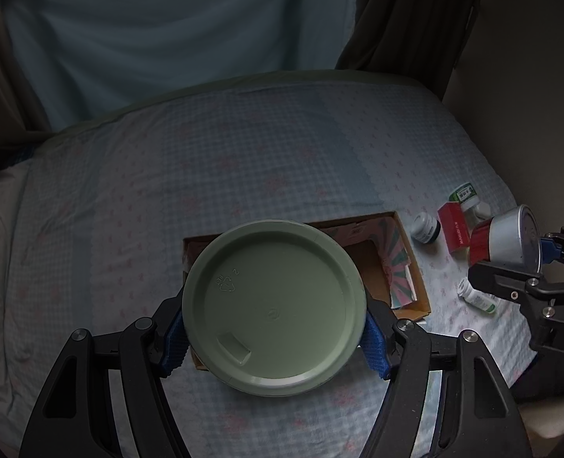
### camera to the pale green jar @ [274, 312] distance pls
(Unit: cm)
8.3 cm.

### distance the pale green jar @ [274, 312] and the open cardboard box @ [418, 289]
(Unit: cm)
29.7 cm.

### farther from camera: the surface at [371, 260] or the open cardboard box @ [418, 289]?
The surface at [371, 260].

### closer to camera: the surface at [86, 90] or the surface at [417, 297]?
The surface at [417, 297].

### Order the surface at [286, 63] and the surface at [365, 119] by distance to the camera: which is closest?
The surface at [365, 119].

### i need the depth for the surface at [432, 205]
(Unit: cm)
46.4 cm.

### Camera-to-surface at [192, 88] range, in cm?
58.3 cm.

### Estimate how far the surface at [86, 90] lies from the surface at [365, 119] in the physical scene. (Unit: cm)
103.1 cm.

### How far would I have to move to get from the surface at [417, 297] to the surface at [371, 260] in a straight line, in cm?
12.2 cm.

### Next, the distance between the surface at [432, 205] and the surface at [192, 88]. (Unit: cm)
71.4 cm.

